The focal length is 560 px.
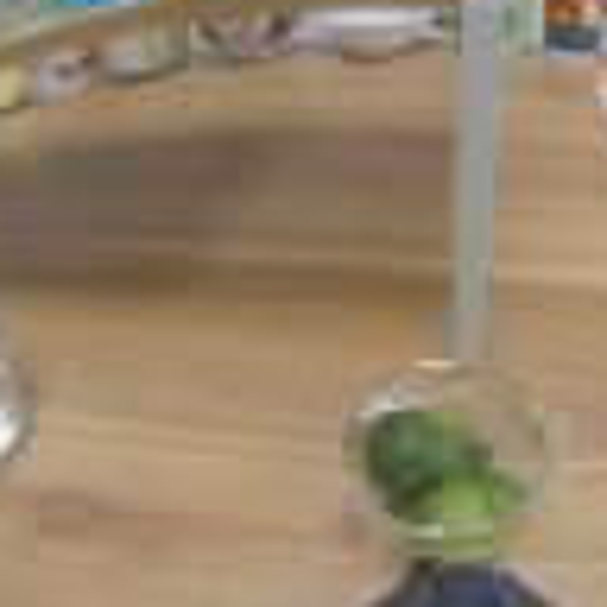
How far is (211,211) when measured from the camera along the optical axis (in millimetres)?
352

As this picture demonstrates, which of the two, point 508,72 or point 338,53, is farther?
point 338,53

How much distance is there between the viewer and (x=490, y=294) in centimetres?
25.9

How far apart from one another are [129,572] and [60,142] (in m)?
0.455

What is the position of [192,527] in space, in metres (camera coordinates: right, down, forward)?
(-0.045, 0.082, 0.193)

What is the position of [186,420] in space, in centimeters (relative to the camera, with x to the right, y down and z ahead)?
(-5.2, 4.9, 23.2)

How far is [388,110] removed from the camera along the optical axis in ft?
1.426

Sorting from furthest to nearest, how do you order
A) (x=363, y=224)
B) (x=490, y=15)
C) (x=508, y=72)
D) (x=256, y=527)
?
(x=508, y=72)
(x=363, y=224)
(x=256, y=527)
(x=490, y=15)

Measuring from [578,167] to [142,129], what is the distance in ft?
1.235

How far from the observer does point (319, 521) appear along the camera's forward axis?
188 millimetres

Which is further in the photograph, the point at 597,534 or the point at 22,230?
the point at 22,230

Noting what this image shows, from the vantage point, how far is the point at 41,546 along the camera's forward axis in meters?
0.194

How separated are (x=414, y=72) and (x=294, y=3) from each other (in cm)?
40.1

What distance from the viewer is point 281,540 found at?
18.5cm

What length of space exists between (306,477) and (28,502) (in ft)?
0.421

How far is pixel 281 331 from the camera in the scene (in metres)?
0.261

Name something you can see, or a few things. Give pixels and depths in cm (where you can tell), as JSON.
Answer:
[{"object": "small clear bowl", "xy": [452, 464]}, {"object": "wooden table", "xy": [243, 281], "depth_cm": 29.4}]

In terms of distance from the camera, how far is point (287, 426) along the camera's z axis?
0.221 m
